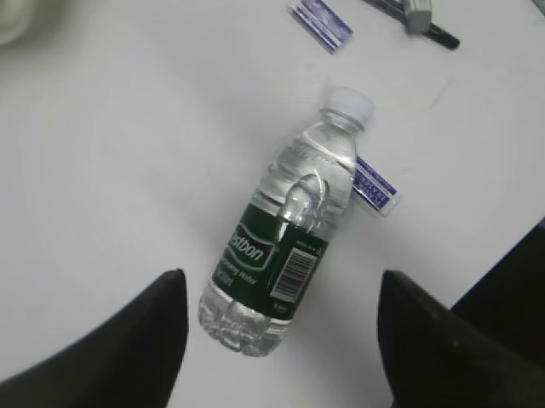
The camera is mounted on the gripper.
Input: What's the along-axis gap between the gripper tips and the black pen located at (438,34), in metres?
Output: I'd say 0.220 metres.
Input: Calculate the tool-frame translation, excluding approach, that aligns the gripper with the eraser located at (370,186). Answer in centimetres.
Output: Move 6.5 centimetres to the right and 3.1 centimetres down.
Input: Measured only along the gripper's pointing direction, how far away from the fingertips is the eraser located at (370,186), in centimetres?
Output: It's 17.5 centimetres.
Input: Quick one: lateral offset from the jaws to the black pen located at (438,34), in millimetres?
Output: Approximately 114 millimetres to the right.
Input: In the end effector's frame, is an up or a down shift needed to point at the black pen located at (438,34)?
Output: It's up.
